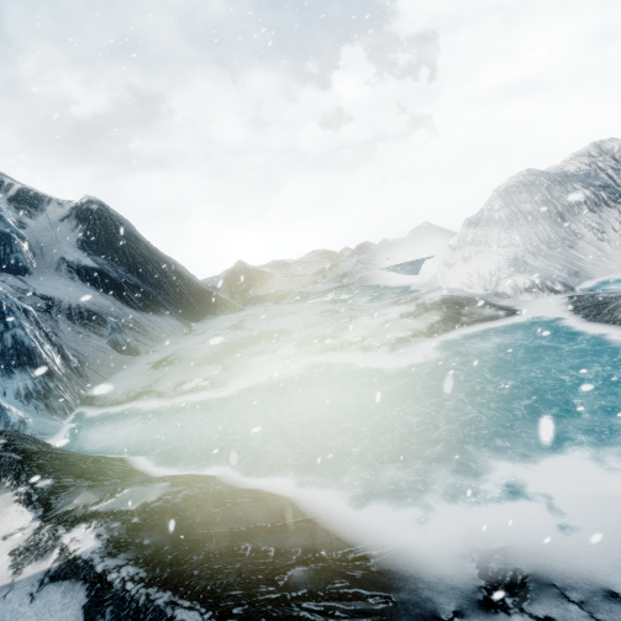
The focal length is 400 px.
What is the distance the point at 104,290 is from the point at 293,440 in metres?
18.3

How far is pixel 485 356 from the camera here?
36.8 ft

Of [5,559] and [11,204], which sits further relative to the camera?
[11,204]

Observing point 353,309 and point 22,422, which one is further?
point 353,309

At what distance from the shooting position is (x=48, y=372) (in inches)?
543

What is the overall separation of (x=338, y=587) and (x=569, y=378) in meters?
7.38

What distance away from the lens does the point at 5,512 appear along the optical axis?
19.9 feet

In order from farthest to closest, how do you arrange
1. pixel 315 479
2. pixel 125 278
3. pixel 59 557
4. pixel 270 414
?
pixel 125 278 > pixel 270 414 > pixel 315 479 > pixel 59 557

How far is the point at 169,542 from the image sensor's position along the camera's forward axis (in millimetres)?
4690

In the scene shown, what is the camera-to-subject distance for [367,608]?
12.6ft

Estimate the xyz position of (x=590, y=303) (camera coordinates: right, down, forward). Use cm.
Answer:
(852, -24, 1268)

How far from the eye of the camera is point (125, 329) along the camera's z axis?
20.1m

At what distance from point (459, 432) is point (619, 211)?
18.0 metres

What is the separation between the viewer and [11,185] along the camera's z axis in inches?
1112

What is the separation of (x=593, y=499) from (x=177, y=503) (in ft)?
18.0

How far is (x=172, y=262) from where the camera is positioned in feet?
100

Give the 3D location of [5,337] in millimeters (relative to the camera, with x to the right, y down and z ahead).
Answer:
(-11210, 995, 13815)

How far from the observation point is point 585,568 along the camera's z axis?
424 cm

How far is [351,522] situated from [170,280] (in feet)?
80.5

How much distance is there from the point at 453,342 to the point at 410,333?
4.67 ft

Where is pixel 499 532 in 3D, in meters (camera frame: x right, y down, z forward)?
(2.25, 2.67, 4.99)

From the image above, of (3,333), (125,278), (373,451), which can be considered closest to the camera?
(373,451)

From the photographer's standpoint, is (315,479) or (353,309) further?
(353,309)
